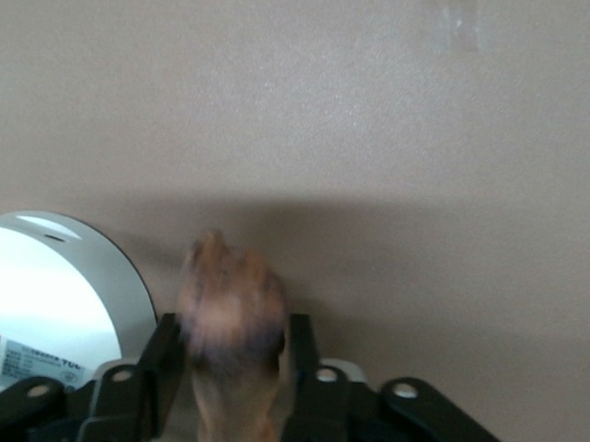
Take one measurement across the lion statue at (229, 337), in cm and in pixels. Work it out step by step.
Actual size ≈ 3.4 cm
Edges: (185, 343), (287, 331)
Size in the image = √((287 - 185)² + (343 - 331)²) = 103 px
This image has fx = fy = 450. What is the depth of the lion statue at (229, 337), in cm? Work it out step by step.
Depth = focal length · actual size / size in the image = 450 · 3.4 / 103 = 14.9 cm
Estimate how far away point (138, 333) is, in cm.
17.6
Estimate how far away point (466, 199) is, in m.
0.18
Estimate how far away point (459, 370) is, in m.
0.19
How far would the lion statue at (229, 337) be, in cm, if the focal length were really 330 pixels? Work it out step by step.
Depth = focal length · actual size / size in the image = 330 · 3.4 / 103 = 10.9 cm
